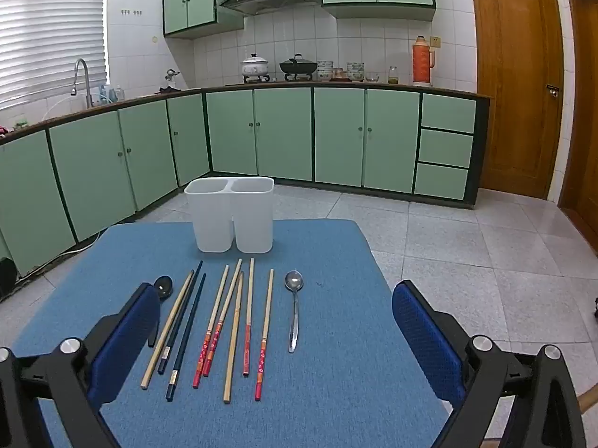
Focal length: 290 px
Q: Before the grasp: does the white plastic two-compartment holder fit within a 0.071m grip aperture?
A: No.
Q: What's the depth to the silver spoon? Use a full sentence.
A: Measured from the camera, the silver spoon is 0.425m away.
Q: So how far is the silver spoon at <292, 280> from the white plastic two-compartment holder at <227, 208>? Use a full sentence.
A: Going straight from the silver spoon at <292, 280> to the white plastic two-compartment holder at <227, 208> covers 0.162m.
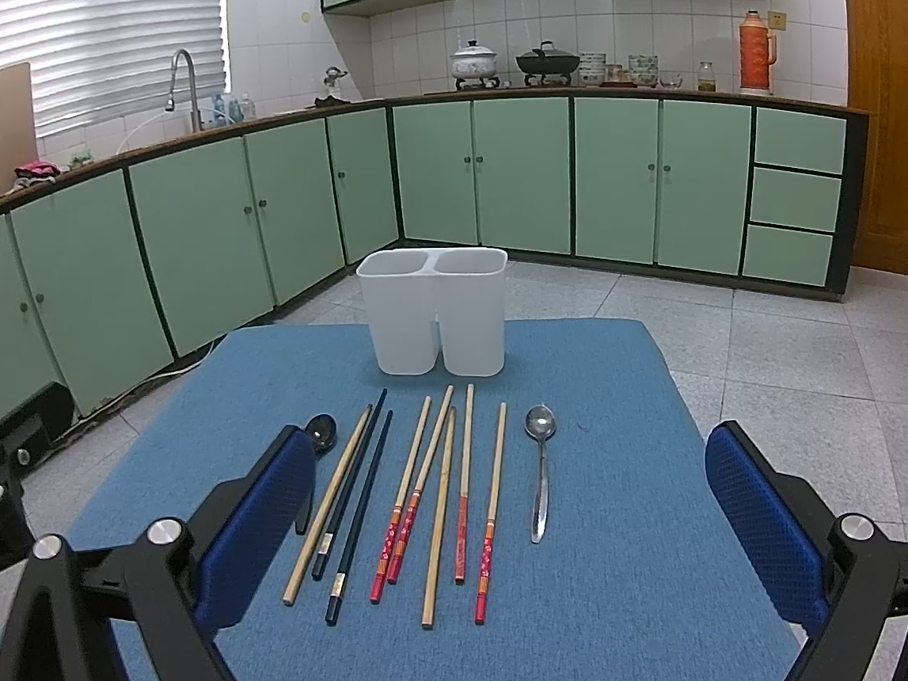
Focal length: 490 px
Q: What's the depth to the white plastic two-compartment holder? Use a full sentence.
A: Measured from the camera, the white plastic two-compartment holder is 0.482m away.
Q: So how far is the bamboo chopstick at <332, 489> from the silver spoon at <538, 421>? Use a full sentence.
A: Going straight from the bamboo chopstick at <332, 489> to the silver spoon at <538, 421> covers 0.190m.
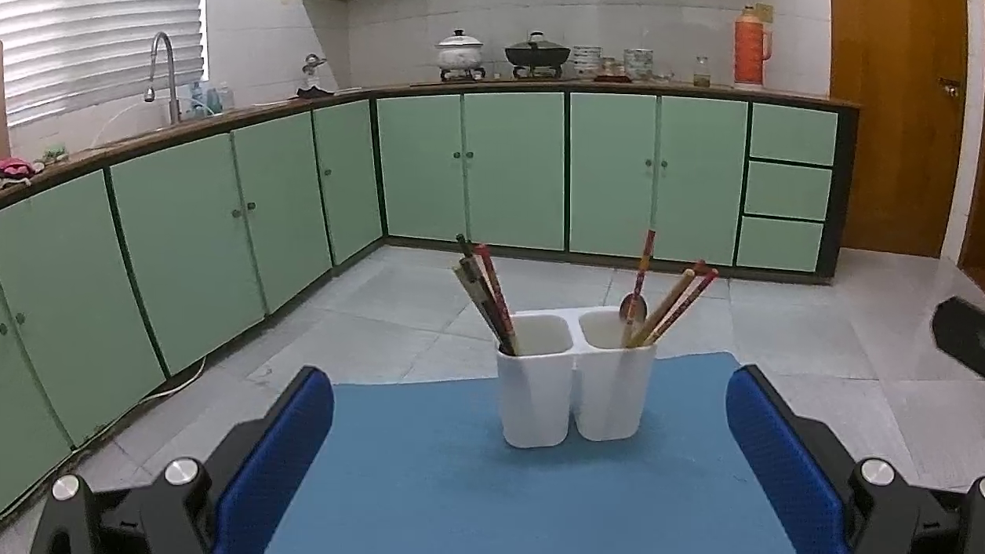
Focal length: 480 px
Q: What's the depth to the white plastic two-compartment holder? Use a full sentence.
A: Measured from the camera, the white plastic two-compartment holder is 0.417m away.
